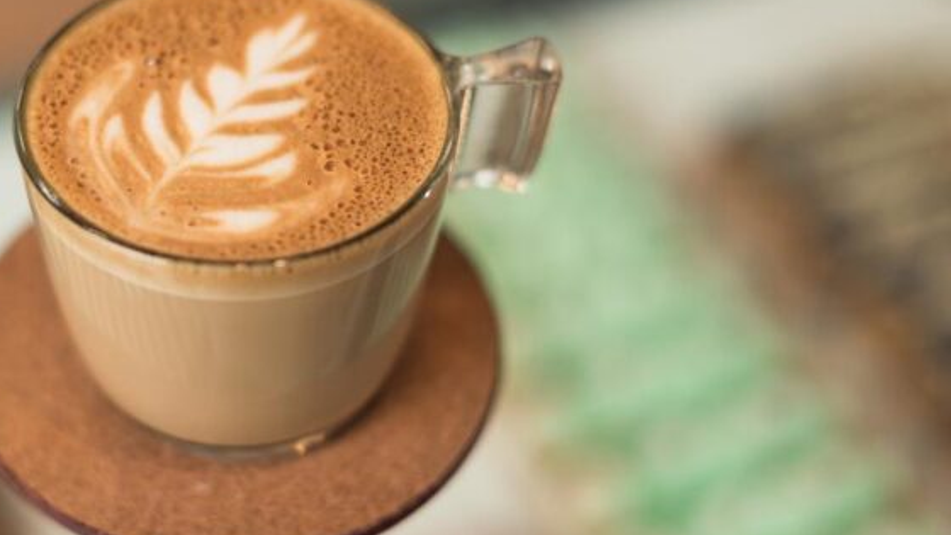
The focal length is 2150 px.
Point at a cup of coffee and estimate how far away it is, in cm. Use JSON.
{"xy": [255, 191], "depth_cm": 36.8}
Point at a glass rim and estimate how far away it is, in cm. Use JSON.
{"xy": [201, 260], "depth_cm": 35.3}
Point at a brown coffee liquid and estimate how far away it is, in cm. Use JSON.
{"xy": [235, 116], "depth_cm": 38.0}
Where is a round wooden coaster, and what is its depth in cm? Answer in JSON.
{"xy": [199, 486], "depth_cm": 39.6}
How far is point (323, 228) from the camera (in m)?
0.363
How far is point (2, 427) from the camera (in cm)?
40.4
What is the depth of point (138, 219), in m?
0.363
